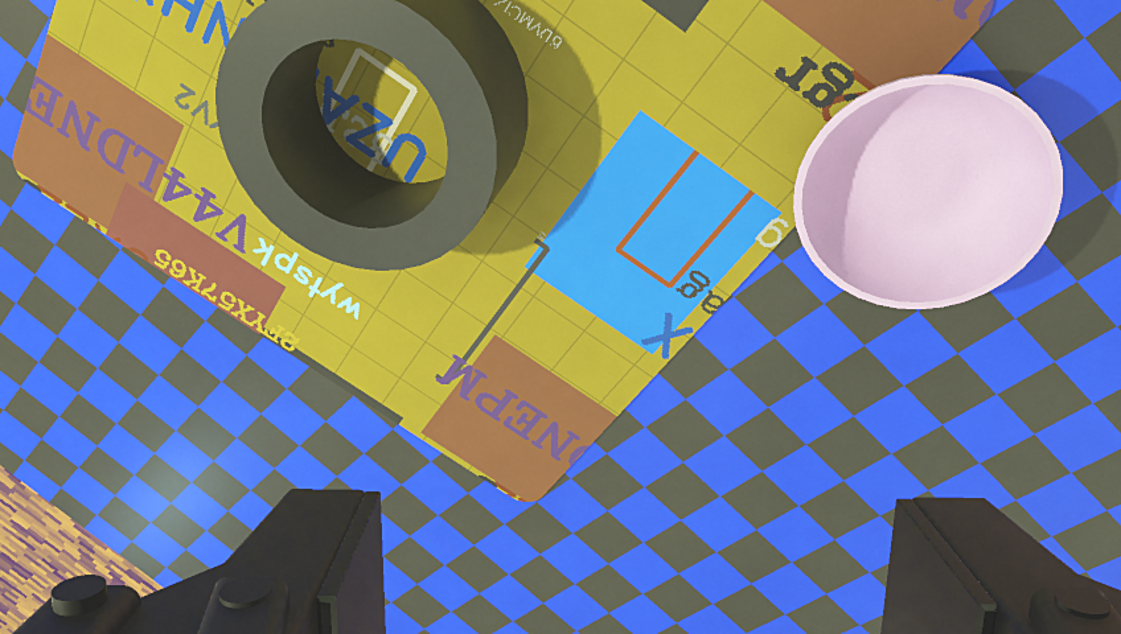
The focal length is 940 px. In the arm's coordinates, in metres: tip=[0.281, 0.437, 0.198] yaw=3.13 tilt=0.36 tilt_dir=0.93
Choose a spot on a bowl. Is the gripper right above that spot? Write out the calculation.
Bowl: pixel (928, 192)
Spot straight below the gripper: (750, 20)
Error right in the image ≈ 0.076 m
Error up in the image ≈ -0.060 m
Image right, in the arm's axes = (cos(yaw), sin(yaw)) = (cos(3.13), sin(3.13)) = (-1.000, 0.012)
Image up, in the arm's axes = (-sin(yaw), cos(yaw)) = (-0.012, -1.000)
Move = error right × image right + error up × image up = 0.076 × (-1.000, 0.012) + (-0.060) × (-0.012, -1.000) = (-0.075, 0.061) m
Target = tip + move = (0.281, 0.437) + (-0.075, 0.061) = (0.206, 0.498) m
Length of the move = √((-0.075)² + 0.061²) = 0.097 m
Lined up (within 0.02 m)? 0.097 ≥ 0.02, so no
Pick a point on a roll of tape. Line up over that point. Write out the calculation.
Roll of tape: pixel (321, 173)
Spot straight below the gripper: (750, 20)
Error right in the image ≈ -0.171 m
Error up in the image ≈ -0.070 m
Image right, in the arm's axes = (cos(yaw), sin(yaw)) = (cos(3.13), sin(3.13)) = (-1.000, 0.012)
Image up, in the arm's axes = (-sin(yaw), cos(yaw)) = (-0.012, -1.000)
Move = error right × image right + error up × image up = -0.171 × (-1.000, 0.012) + (-0.070) × (-0.012, -1.000) = (0.172, 0.068) m
Target = tip + move = (0.281, 0.437) + (0.172, 0.068) = (0.453, 0.505) m
Length of the move = √(0.172² + 0.068²) = 0.185 m
Lined up to begin with (within 0.02 m)? 0.185 ≥ 0.02, so no
